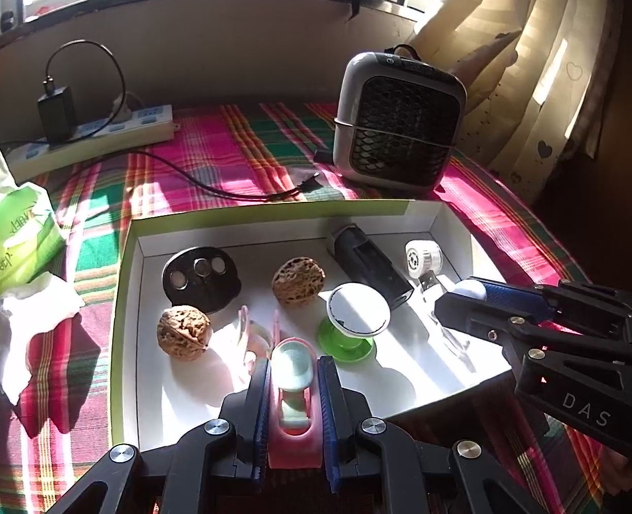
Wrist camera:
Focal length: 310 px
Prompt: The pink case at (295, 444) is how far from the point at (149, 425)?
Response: Around 8.6 cm.

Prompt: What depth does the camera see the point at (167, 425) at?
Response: Around 12.4 cm.

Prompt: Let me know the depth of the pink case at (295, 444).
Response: Around 8.6 cm.

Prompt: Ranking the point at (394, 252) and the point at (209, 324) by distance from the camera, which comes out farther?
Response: The point at (394, 252).

